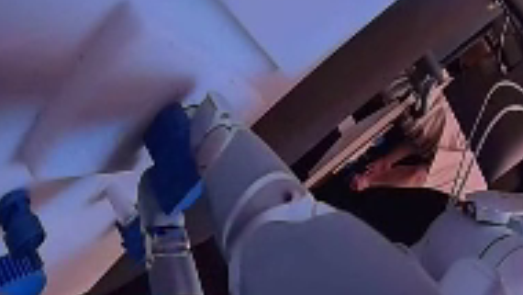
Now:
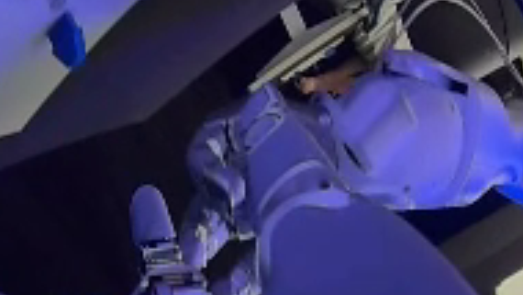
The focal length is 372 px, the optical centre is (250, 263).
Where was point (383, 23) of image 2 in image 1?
[430, 107]
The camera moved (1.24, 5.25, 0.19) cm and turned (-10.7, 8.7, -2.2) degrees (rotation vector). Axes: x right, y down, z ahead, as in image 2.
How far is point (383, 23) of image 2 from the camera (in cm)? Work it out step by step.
Match in image 1: (430, 107)
Lens distortion: too large to triangulate
Estimated depth ≈ 131.8 cm
